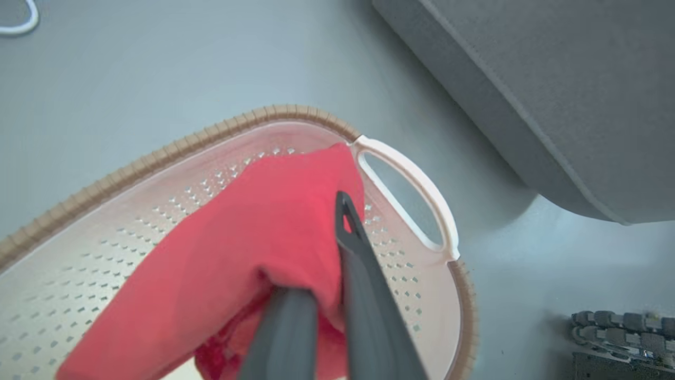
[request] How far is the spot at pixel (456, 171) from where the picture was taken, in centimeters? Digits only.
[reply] 42.7
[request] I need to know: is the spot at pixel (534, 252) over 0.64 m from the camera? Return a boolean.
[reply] false
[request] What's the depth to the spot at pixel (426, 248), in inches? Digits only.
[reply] 7.6
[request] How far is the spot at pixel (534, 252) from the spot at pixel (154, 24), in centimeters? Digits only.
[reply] 68.3
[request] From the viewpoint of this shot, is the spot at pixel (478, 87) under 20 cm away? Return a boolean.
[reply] false
